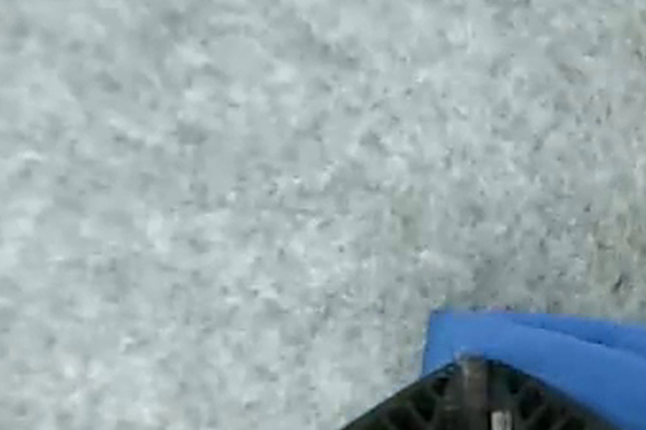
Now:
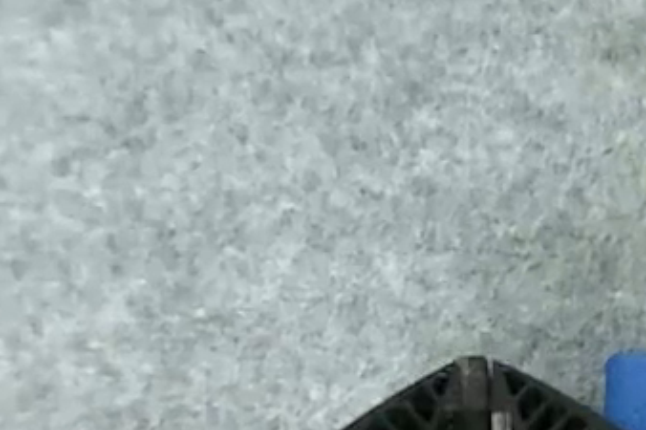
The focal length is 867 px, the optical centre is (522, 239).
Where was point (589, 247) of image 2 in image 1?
[390, 201]
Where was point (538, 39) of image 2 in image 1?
out of view
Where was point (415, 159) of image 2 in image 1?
[178, 100]
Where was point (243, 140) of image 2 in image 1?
out of view
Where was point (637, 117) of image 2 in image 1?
[441, 53]
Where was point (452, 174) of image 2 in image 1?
[223, 118]
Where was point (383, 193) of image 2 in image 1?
[141, 140]
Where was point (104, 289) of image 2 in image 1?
out of view
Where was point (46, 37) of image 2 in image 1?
out of view
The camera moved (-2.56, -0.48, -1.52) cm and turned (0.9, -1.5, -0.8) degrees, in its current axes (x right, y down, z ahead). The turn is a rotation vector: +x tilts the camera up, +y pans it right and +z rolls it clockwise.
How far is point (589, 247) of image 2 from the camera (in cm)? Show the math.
Match in image 1: (390, 201)
Lens distortion: small
Without the rotation = (390, 201) rotated by (-0.9, 1.5, 0.8) degrees = (414, 213)
Parallax in x = 414 - 589 = -175 px
Pixels from centre = 414 - 522 = -108 px
Depth = (focal length × move right - pixels from centre × move ahead) / parallax = (867 × (-2.56) - (-108) × (-1.52)) / (-175) = (-2219.52 - 164.16) / (-175) = -2383.68 / (-175) = 13.6 cm
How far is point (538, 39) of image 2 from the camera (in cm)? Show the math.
Match in image 1: out of view, so can't triangulate
Depth by eye ≈ 13.2 cm
